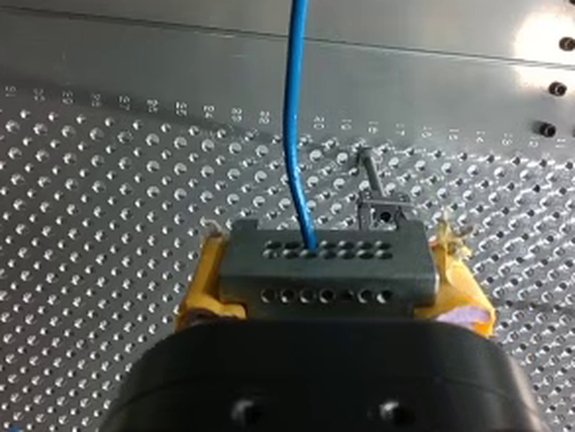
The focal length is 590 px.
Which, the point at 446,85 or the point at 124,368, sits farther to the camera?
the point at 124,368

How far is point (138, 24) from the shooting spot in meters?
0.414

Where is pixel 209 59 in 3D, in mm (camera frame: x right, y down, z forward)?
(-55, -109, 418)

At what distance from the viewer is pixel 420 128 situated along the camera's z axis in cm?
42.8

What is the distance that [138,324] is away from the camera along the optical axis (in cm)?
49.9

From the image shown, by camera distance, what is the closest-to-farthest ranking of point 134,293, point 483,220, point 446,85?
point 446,85, point 483,220, point 134,293

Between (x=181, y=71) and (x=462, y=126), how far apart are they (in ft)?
0.676

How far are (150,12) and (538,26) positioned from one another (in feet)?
0.874

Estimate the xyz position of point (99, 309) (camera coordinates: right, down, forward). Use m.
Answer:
(-0.154, 0.077, 0.495)

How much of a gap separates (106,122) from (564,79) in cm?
33.1

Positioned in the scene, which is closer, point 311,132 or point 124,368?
point 311,132

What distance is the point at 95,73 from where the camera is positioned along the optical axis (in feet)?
1.397

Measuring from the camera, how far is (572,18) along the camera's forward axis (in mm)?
395

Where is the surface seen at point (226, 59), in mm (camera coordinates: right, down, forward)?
(-42, -109, 418)

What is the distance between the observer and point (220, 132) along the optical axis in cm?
43.8

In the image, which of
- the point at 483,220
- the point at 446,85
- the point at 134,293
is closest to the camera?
the point at 446,85

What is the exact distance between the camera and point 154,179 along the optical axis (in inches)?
17.80

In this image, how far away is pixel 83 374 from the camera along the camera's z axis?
51.9cm

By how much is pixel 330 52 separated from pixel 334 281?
12.76 inches

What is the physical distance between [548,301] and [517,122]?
0.156 metres

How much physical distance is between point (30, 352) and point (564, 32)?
19.24 inches

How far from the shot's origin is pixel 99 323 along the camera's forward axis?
0.500m

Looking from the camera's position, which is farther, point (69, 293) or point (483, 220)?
point (69, 293)
